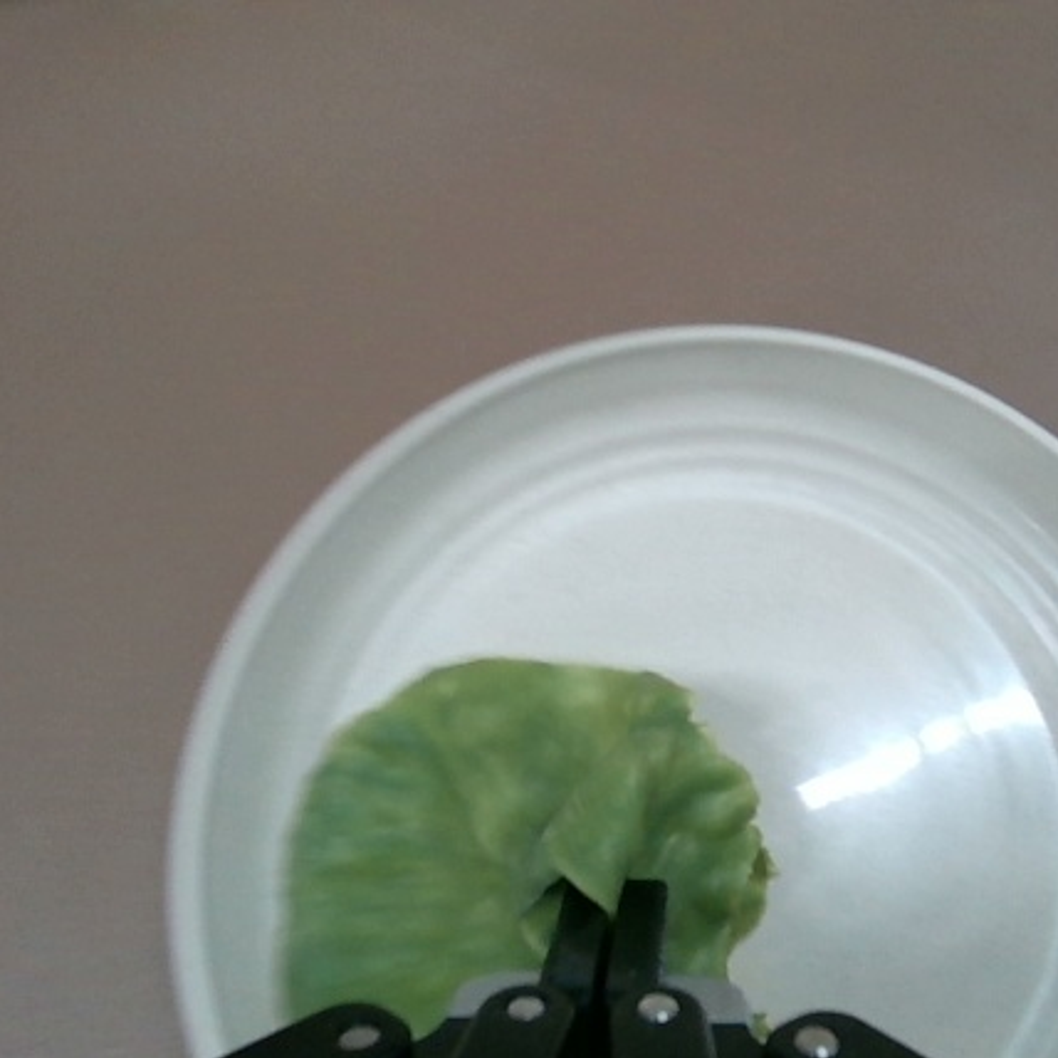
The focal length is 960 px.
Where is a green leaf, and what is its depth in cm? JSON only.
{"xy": [468, 816], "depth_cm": 16.0}
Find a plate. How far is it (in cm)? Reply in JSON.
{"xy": [987, 643], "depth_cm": 20.1}
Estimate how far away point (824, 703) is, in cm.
20.0
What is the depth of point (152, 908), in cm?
19.1
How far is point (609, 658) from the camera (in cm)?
20.4
